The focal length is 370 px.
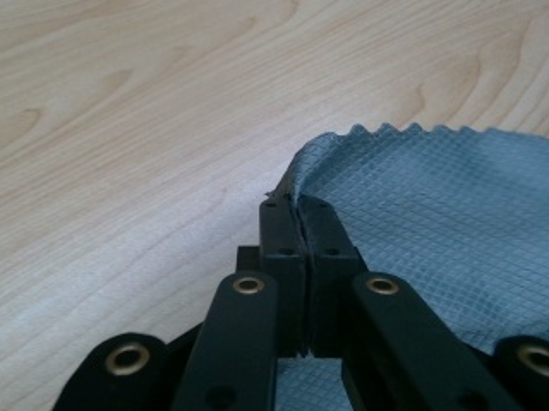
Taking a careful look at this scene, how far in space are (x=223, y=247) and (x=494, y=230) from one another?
0.405 feet

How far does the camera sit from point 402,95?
0.691ft

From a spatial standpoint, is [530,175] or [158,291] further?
[530,175]

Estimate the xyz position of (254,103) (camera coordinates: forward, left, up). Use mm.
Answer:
(197, 11, 54)

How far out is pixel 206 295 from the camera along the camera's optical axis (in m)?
0.149

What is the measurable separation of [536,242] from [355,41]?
0.476 ft

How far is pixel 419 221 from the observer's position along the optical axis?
0.170 meters

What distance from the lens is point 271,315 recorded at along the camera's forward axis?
65mm

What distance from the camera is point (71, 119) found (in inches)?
7.08

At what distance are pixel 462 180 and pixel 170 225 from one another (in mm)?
138

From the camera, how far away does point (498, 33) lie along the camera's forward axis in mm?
244

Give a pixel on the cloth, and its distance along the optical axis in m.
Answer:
(474, 213), 0.176 m

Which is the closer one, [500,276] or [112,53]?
[500,276]

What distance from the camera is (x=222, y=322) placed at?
2.47 inches

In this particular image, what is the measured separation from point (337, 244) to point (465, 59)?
200mm

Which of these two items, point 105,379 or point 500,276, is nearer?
point 105,379

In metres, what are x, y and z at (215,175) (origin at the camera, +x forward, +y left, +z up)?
(0.175, 0.028, 0.014)

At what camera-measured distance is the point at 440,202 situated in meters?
0.174
